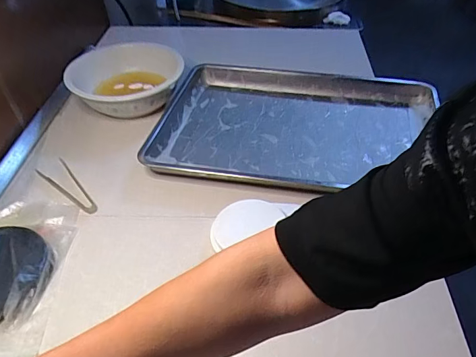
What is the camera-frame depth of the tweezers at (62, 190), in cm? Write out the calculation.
Edge pixels: (36, 169), (92, 214)
Real size across the view ≈ 13.8 cm
Apparent size = √((92 − 36)² + (214 − 169)²) = 72 px
Focal length ≈ 390 px
Distance = focal length × real size / apparent size = 390 × 13.8 / 72 = 74.8 cm
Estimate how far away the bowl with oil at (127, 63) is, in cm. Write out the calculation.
Edge pixels: (63, 73), (182, 72)
Real size across the view ≈ 28.3 cm
Apparent size = √((182 − 63)² + (73 − 72)²) = 119 px
Distance = focal length × real size / apparent size = 390 × 28.3 / 119 = 92.7 cm
